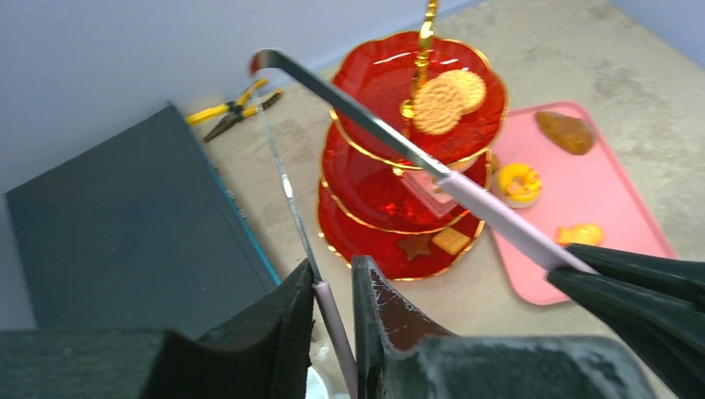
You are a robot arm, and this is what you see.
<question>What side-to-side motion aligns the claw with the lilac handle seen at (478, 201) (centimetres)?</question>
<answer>right 5.6 cm</answer>
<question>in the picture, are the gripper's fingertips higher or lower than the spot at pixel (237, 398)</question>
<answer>higher</answer>
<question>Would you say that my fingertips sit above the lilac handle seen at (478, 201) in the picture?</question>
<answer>no</answer>
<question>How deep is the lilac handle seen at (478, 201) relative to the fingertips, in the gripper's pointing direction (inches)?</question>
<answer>roughly 0.6 in</answer>
